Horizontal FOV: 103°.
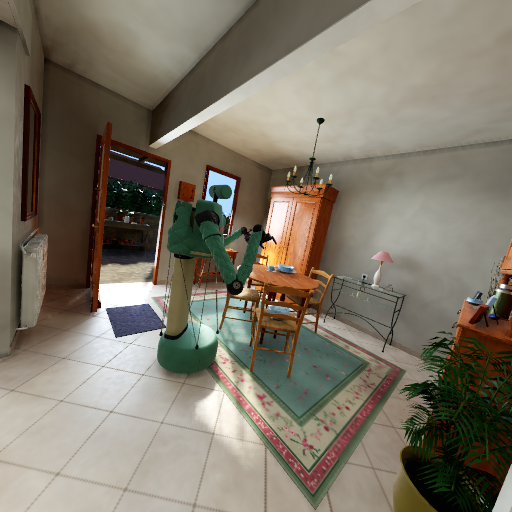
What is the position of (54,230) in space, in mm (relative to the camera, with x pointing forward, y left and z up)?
(2604, 2602, 329)

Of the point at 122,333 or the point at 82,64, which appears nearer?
the point at 122,333

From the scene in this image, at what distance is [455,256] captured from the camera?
247.1 centimetres

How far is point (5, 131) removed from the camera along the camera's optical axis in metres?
1.311

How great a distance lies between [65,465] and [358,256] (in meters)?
3.629

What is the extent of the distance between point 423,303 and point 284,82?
3.111 meters

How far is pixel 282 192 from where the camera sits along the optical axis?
397.0cm

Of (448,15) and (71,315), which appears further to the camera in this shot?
(71,315)

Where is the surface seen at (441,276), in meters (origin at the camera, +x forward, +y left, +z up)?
(2.556, -2.351, -0.260)

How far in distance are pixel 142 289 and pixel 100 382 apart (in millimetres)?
1992

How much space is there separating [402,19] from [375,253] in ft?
8.284

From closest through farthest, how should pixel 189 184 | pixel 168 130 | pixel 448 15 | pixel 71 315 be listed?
pixel 448 15, pixel 71 315, pixel 168 130, pixel 189 184

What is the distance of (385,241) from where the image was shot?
3027 millimetres

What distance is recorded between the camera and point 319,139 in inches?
116.65

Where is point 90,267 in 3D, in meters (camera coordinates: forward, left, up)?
(2.927, 2.402, -0.167)

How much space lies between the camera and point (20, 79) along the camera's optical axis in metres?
1.399

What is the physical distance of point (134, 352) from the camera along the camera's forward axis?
1.828 meters

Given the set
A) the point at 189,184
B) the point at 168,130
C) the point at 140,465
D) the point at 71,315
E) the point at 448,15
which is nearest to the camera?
the point at 140,465

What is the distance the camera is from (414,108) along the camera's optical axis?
6.581 feet

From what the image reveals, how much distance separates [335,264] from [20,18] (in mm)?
4005

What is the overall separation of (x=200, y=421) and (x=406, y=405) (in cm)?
178.0

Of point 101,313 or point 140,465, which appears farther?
point 101,313

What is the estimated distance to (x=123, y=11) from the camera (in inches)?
61.16
